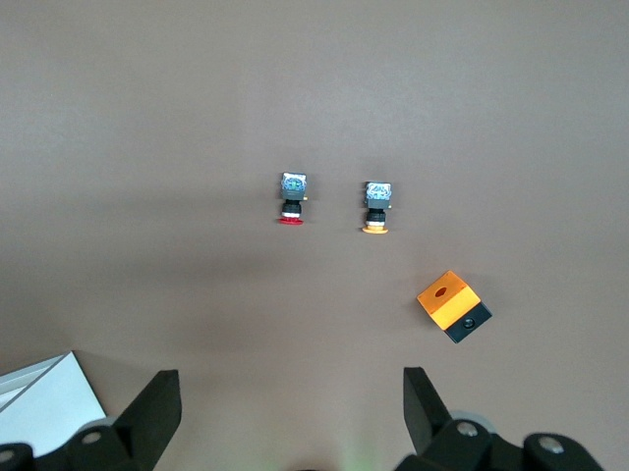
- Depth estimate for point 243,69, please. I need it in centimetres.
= 54.3
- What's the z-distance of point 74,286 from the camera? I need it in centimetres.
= 61.4
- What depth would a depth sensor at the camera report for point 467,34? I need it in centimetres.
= 53.8
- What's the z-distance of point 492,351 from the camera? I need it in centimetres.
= 65.8
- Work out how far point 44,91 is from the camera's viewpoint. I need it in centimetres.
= 54.5
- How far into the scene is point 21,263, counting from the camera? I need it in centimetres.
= 60.3
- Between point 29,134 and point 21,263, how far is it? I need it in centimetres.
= 20.5
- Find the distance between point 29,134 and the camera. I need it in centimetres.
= 55.8
